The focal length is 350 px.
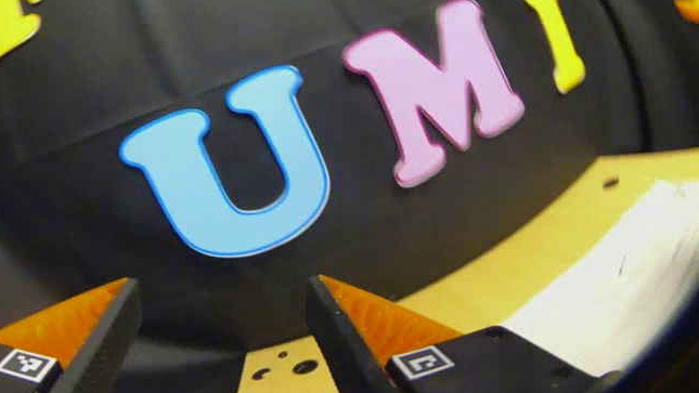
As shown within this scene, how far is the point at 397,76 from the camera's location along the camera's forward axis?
576 millimetres

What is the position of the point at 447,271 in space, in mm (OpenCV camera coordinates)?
(246, 208, 810)

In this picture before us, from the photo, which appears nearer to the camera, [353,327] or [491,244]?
[353,327]

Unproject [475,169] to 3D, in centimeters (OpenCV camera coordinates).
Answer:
(26.8, -4.9, 70.0)

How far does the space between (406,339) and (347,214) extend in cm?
53.6

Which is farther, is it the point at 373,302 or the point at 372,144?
the point at 372,144

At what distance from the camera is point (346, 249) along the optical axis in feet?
2.18

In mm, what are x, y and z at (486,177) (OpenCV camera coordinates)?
(300, -31, 716)

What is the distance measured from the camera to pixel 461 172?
0.69 m

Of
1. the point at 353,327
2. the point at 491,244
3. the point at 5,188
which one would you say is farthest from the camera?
the point at 491,244

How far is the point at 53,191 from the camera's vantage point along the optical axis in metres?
0.47

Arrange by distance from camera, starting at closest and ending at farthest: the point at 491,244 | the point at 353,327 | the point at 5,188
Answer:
1. the point at 353,327
2. the point at 5,188
3. the point at 491,244

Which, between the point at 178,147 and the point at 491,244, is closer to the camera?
the point at 178,147

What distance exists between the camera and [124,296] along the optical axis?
11.0cm

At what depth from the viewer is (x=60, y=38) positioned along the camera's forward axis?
1.324ft

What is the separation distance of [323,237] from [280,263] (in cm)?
9.8

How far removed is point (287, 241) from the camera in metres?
0.63

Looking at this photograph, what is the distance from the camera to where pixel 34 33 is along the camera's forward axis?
0.38 m

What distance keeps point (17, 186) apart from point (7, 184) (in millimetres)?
31

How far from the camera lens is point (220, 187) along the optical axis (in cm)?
55.4

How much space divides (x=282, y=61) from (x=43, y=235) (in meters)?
0.61

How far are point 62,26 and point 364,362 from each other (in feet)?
2.39

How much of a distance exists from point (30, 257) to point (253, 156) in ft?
1.76
